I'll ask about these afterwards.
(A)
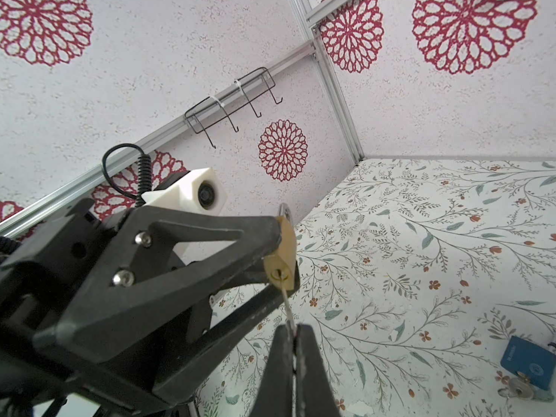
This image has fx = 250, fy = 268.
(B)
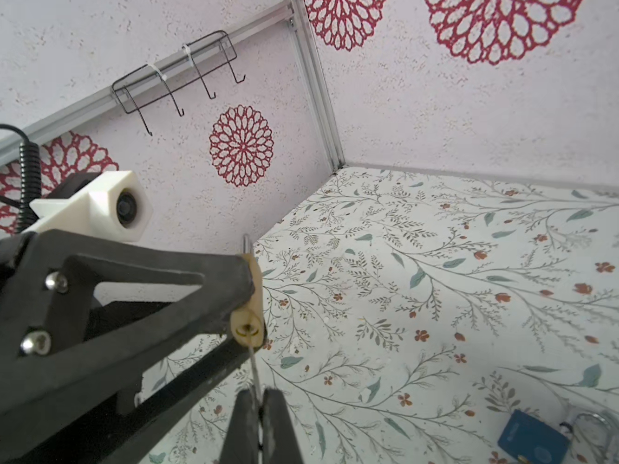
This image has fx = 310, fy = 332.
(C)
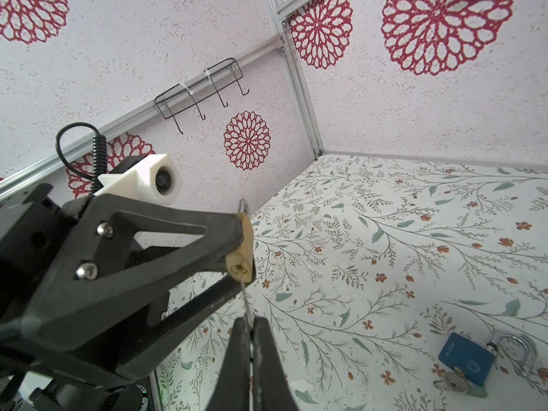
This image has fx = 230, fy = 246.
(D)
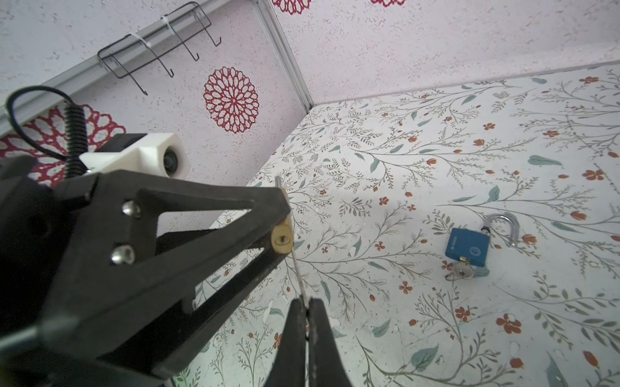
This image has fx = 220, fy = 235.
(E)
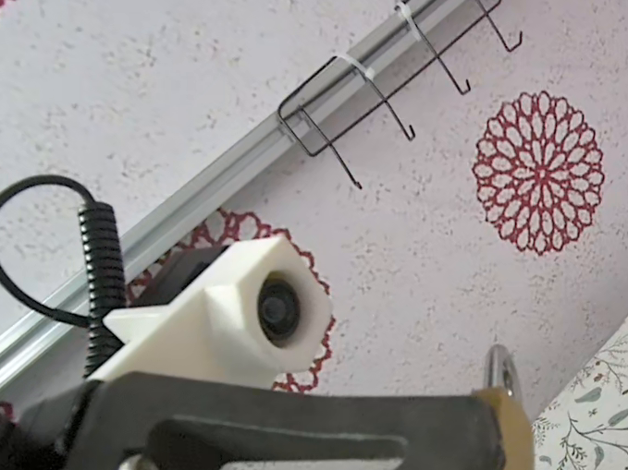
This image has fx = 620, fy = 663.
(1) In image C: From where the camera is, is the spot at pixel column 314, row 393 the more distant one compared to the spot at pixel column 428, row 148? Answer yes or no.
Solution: No
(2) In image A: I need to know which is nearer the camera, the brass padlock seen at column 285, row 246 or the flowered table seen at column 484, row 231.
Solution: The brass padlock
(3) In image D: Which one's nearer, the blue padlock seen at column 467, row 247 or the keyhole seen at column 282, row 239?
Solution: The keyhole
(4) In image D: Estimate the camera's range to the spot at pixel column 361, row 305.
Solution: 27.3 cm
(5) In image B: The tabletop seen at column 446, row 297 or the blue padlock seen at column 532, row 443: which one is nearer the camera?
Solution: The blue padlock
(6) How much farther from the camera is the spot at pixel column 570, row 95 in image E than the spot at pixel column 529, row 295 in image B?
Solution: 28.8 cm
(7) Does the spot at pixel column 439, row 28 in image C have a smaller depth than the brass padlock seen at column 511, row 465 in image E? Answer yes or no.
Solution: No
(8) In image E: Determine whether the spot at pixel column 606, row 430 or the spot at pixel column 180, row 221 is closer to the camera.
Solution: The spot at pixel column 606, row 430
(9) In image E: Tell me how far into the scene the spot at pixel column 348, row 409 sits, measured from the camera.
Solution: 11.6 cm
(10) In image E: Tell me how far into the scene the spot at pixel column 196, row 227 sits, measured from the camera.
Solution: 64.6 cm
